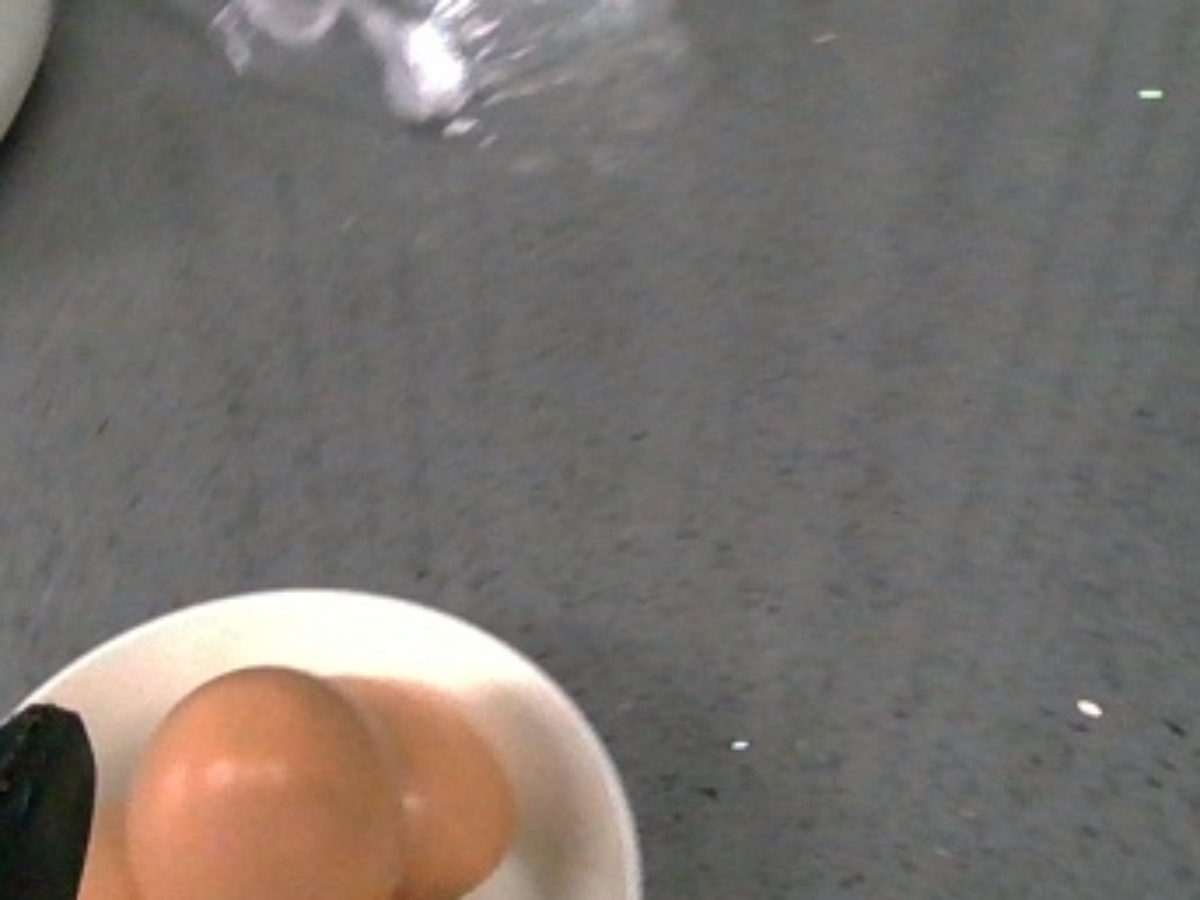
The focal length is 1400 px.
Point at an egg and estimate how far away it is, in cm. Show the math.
Position in the image: (264, 803)
Edges: (127, 824), (397, 824)
Size in the image = 397 - 127 = 270 px
Real size ~ 3.9 cm
Depth = focal length * real size / size in the image = 1400 * 3.9 / 270 = 20.2 cm
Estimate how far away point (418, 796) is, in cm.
24.0
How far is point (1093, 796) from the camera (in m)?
0.285
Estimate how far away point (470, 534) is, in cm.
34.0
